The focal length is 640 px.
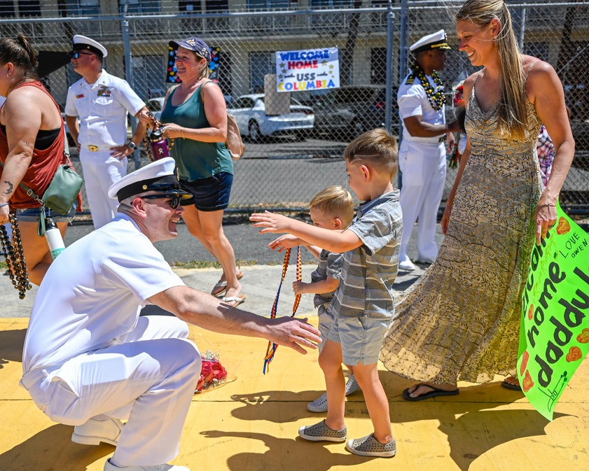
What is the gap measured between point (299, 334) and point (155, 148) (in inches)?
123

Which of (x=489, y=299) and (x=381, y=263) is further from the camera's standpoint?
(x=489, y=299)

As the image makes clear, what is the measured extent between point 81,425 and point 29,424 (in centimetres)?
57

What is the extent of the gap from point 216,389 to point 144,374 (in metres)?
1.16

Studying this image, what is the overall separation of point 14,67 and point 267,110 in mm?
5167

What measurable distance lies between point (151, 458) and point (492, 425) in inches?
67.4

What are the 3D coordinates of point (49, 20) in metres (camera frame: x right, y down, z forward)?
(-2.98, -2.61, 7.93)

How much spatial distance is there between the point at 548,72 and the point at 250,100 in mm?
13295

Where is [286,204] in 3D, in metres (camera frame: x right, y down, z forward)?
(-0.13, -0.47, 9.79)

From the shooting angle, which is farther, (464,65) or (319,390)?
(464,65)

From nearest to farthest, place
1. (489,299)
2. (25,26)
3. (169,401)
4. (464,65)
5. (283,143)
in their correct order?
(169,401), (489,299), (464,65), (283,143), (25,26)

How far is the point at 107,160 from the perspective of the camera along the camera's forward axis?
20.1 feet

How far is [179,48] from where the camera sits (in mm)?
5046

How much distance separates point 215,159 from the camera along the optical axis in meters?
5.16

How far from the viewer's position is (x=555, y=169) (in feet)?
10.0

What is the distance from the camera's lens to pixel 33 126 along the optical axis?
13.5ft

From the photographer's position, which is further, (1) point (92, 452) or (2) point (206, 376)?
(2) point (206, 376)

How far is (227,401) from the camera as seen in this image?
356 centimetres

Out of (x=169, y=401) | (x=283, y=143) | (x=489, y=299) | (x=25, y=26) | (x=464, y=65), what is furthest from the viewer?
(x=25, y=26)

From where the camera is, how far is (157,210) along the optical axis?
275 cm

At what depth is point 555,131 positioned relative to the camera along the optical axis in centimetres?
309

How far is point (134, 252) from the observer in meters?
2.58

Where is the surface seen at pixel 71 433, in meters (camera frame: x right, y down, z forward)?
(-1.13, 1.01, 3.26)
